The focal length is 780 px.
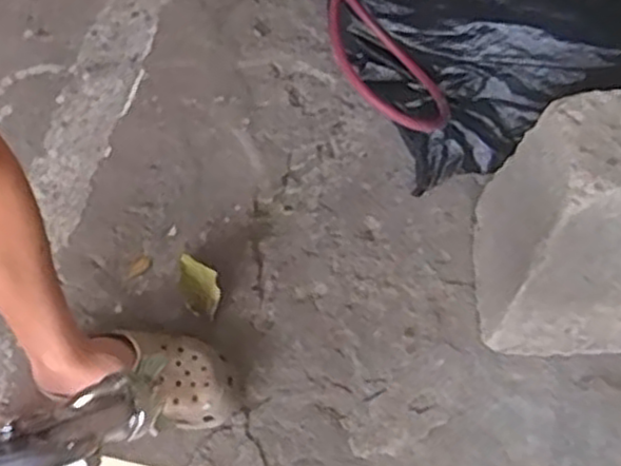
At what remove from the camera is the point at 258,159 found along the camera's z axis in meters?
1.134

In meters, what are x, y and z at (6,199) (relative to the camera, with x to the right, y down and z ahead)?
(-0.283, -0.031, 0.723)

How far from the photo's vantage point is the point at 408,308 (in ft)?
3.319

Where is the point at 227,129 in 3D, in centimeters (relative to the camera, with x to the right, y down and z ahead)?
(-12.5, -15.5, 116.3)

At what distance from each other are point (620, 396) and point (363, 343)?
316 millimetres

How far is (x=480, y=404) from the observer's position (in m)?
0.948

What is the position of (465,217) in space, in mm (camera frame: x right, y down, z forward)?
(212, -21, 1065)

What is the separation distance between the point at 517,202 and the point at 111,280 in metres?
0.544

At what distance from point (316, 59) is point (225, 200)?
28.1cm

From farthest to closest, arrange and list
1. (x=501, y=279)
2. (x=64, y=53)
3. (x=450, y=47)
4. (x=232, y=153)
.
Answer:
(x=64, y=53), (x=232, y=153), (x=450, y=47), (x=501, y=279)

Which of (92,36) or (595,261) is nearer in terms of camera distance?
(595,261)

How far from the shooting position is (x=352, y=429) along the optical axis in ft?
3.107

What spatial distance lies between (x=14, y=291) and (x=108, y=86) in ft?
1.691

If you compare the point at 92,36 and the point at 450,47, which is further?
the point at 92,36

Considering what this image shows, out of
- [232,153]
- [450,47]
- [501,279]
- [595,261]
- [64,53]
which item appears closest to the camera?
[595,261]

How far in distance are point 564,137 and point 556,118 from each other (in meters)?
0.027

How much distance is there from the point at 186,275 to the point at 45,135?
33.8 centimetres

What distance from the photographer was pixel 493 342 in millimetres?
938

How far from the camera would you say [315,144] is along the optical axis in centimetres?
114.7

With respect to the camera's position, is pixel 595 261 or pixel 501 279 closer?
pixel 595 261

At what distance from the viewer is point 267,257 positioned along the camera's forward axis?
1.065 m

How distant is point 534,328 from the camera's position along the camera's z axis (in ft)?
2.993

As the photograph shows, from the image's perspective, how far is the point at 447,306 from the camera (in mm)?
1013
